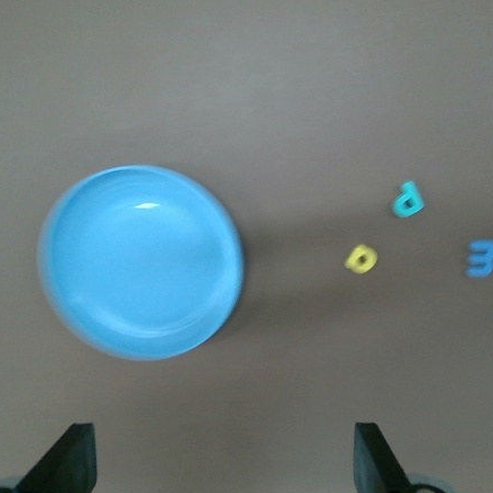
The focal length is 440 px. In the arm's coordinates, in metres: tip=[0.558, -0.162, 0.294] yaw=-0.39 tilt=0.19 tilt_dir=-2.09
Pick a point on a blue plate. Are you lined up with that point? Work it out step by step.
Blue plate: pixel (141, 262)
Spot straight below the gripper: (251, 246)
Error right in the image ≈ -0.114 m
Error up in the image ≈ -0.013 m
Image right, in the arm's axes = (cos(yaw), sin(yaw)) = (cos(-0.39), sin(-0.39)) = (0.925, -0.380)
Image up, in the arm's axes = (-sin(yaw), cos(yaw)) = (0.380, 0.925)
Move = error right × image right + error up × image up = -0.114 × (0.925, -0.380) + (-0.013) × (0.380, 0.925) = (-0.110, 0.031) m
Target = tip + move = (0.558, -0.162) + (-0.110, 0.031) = (0.448, -0.131) m
Distance to move = √((-0.110)² + 0.031²) = 0.114 m
Lined up (within 0.02 m)? 0.114 ≥ 0.02, so no
